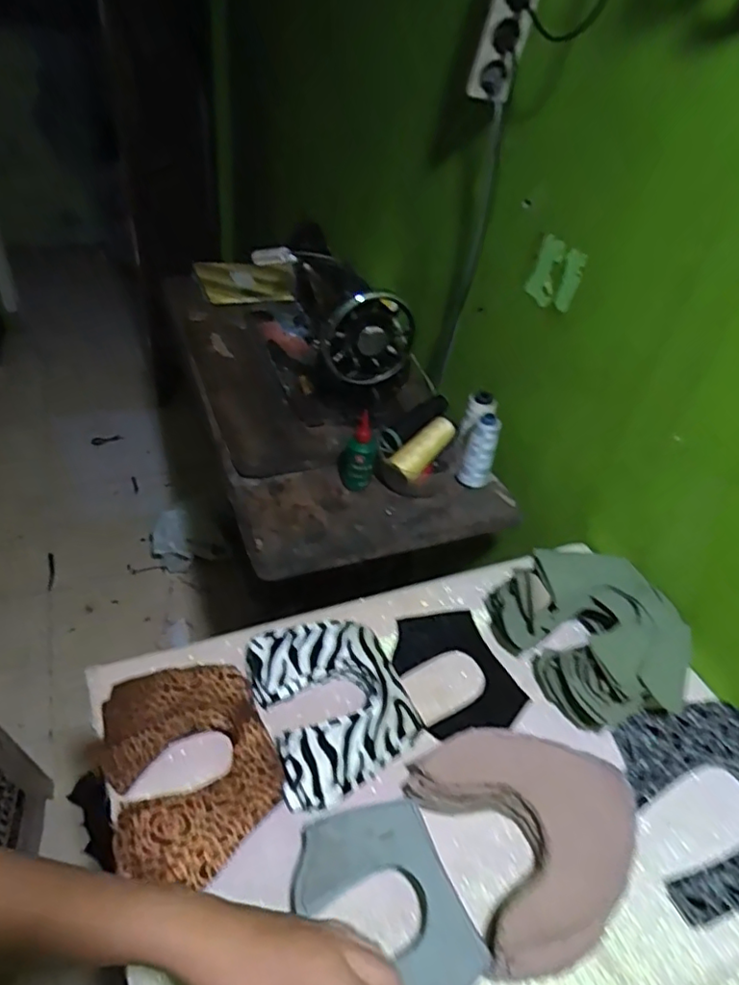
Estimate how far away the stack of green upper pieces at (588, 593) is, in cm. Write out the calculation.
Opposite edges: (534, 552), (678, 710)
Physical span ~ 23.4 cm
Span in the image = sqrt((678 - 534)**2 + (710 - 552)**2) = 214 px
Focal length ~ 590 px
Depth = focal length * physical span / span in the image = 590 * 23.4 / 214 = 64.5 cm
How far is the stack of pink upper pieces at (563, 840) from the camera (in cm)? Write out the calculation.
Opposite edges: (515, 732), (515, 981)
Physical span ~ 21.5 cm
Span in the image = 981 - 732 = 249 px
Depth = focal length * physical span / span in the image = 590 * 21.5 / 249 = 50.9 cm
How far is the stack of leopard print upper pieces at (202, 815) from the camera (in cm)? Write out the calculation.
Opposite edges: (192, 666), (192, 889)
Physical span ~ 19.6 cm
Span in the image = 889 - 666 = 223 px
Depth = focal length * physical span / span in the image = 590 * 19.6 / 223 = 51.9 cm
